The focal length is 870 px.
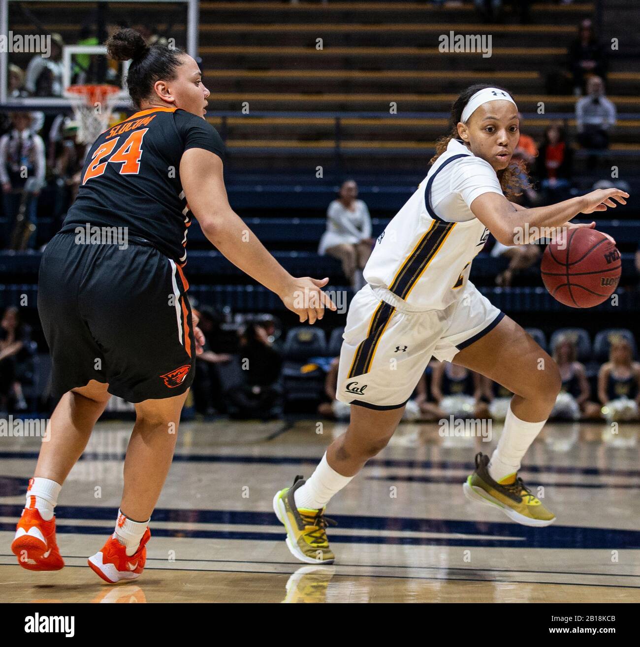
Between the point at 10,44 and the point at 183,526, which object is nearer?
the point at 183,526

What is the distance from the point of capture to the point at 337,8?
52.0 feet

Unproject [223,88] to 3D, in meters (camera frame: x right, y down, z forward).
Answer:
(-1.64, -3.98, 14.77)

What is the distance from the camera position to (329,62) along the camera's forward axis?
1515cm

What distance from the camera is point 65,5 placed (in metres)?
9.94

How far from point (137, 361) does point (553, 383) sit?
5.74 ft

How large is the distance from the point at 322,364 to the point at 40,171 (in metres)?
4.53

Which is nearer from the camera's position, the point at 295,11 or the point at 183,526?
the point at 183,526

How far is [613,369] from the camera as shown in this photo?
9492mm

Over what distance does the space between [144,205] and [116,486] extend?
2752 millimetres

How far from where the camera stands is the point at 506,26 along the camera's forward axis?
1514 cm

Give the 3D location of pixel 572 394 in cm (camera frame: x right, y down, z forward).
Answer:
(282, 79, 972)

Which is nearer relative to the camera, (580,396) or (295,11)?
(580,396)

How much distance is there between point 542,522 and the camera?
151 inches

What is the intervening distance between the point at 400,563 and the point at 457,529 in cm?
81

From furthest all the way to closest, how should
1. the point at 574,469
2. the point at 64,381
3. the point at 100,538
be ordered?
1. the point at 574,469
2. the point at 100,538
3. the point at 64,381

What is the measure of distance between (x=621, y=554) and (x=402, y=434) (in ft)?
15.5

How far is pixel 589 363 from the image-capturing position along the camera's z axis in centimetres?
1008

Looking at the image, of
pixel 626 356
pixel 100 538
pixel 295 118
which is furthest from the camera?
pixel 295 118

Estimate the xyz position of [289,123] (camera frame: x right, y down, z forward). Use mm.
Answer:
(-508, -3296, 14391)

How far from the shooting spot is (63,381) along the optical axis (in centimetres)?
304

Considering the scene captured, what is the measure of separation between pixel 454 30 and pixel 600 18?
2.44m

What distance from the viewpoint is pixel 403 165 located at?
1401 cm
